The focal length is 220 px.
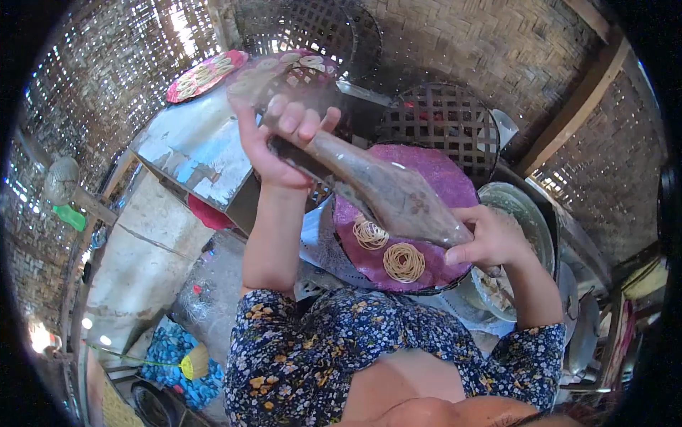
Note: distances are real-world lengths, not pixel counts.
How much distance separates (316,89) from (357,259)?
453 mm

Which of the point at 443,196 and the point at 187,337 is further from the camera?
the point at 187,337

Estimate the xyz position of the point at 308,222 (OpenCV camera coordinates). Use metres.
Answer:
(-0.097, 0.027, 0.650)

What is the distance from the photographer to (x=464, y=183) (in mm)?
483

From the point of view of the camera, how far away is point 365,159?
19.6cm

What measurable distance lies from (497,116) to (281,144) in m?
0.761

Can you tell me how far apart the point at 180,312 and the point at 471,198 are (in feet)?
5.669

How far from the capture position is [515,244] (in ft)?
0.648

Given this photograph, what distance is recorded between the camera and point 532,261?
7.54 inches

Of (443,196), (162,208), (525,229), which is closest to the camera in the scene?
(443,196)

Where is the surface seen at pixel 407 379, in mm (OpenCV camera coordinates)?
(74, 185, 186)

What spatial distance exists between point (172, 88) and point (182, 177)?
0.535 m

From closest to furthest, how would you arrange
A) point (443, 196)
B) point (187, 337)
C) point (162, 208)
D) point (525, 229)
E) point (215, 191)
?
1. point (215, 191)
2. point (443, 196)
3. point (525, 229)
4. point (162, 208)
5. point (187, 337)

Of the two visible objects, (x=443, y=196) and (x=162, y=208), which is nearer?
(x=443, y=196)

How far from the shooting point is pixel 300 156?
0.221 metres

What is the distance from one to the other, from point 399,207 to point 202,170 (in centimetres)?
46.6

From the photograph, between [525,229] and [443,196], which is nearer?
[443,196]

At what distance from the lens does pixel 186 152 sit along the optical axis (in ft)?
1.515

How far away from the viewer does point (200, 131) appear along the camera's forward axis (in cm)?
49.4

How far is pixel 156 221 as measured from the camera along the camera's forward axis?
0.799m

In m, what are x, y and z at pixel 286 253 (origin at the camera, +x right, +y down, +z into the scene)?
(-0.072, 0.054, 0.284)

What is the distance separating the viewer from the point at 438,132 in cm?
62.1

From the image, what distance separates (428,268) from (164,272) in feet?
4.627
